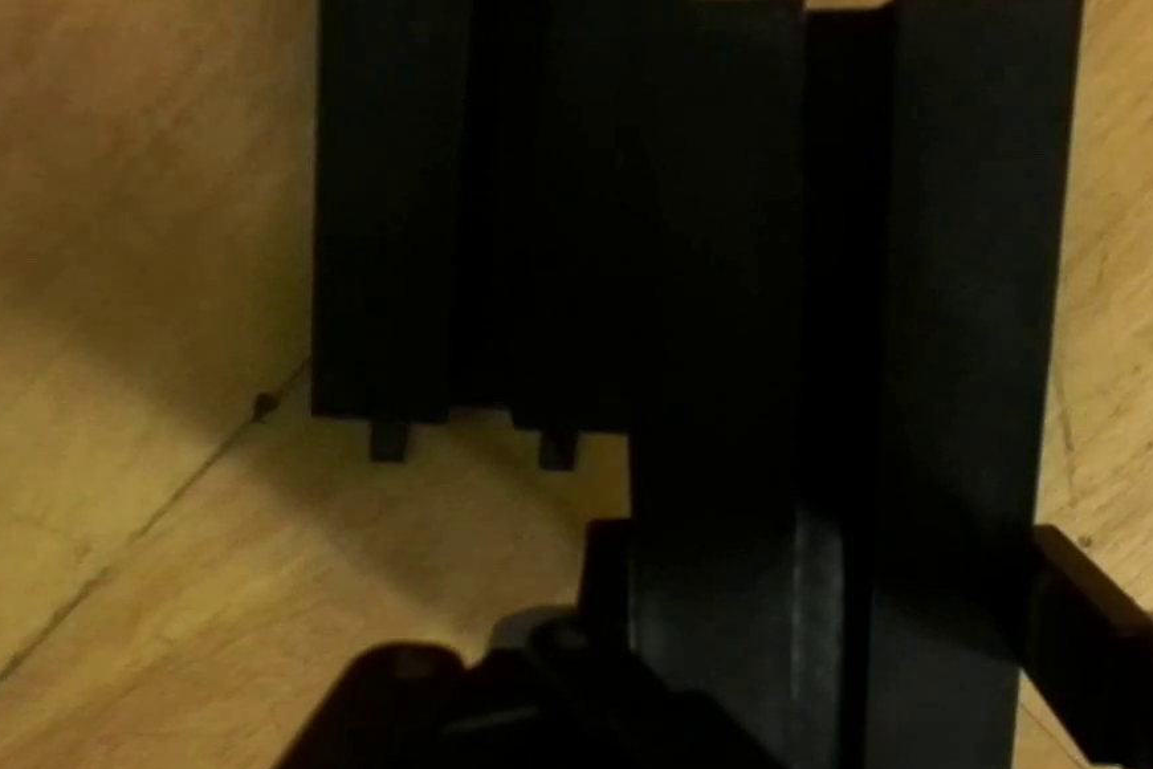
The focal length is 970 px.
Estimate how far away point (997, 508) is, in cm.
14.7
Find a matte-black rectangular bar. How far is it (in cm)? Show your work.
Pixel: (396, 1)
Opposite edges: (316, 186), (460, 190)
Apparent size = √((460 − 316)² + (190 − 186)²) = 144 px
True size ≈ 2.6 cm
Distance from the camera = focal length × true size / apparent size = 970 × 2.6 / 144 = 17.5 cm
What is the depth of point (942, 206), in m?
0.133
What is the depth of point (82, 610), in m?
0.204
